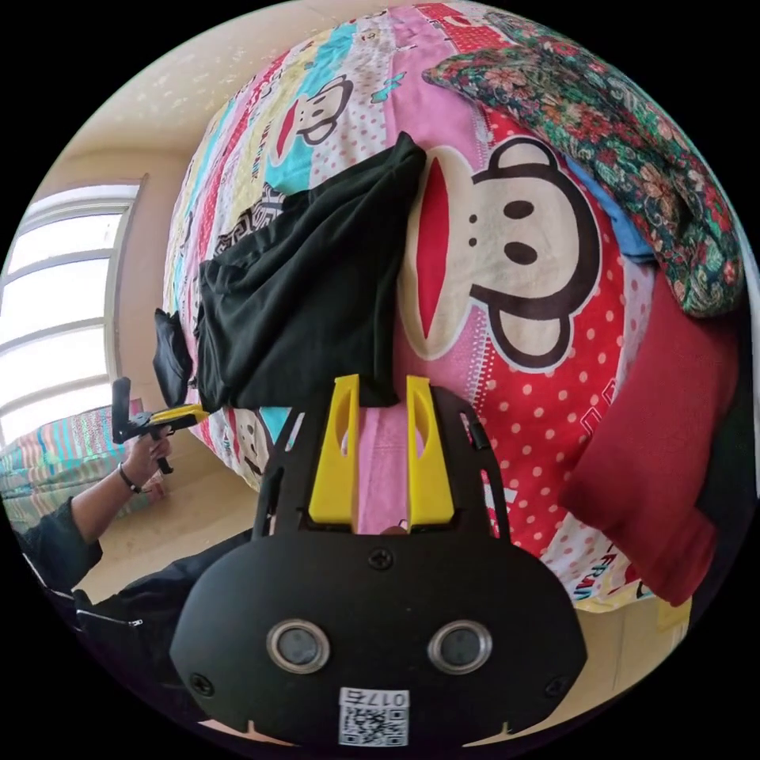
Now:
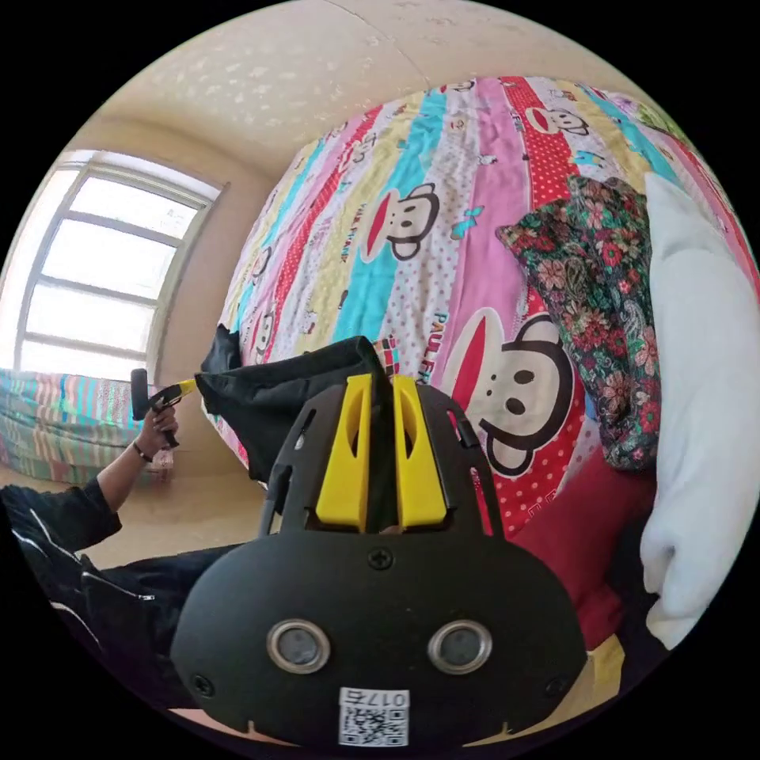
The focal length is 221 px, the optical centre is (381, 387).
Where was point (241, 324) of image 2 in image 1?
[178, 302]
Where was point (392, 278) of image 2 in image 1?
[308, 165]
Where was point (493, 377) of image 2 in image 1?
[472, 218]
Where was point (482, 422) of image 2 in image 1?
[475, 289]
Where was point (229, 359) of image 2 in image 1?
[171, 341]
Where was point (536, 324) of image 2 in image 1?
[511, 149]
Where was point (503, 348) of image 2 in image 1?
[475, 180]
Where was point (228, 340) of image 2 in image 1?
[167, 322]
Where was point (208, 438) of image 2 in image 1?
[193, 438]
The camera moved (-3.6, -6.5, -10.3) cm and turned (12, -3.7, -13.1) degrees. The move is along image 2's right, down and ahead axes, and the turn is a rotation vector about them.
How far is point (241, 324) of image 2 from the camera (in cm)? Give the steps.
Same point in image 1: (178, 302)
Lens distortion: too large to triangulate
Depth: about 70.0 cm
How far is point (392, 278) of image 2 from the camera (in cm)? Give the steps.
Same point in image 1: (308, 165)
Lens distortion: too large to triangulate
Depth: about 35.0 cm
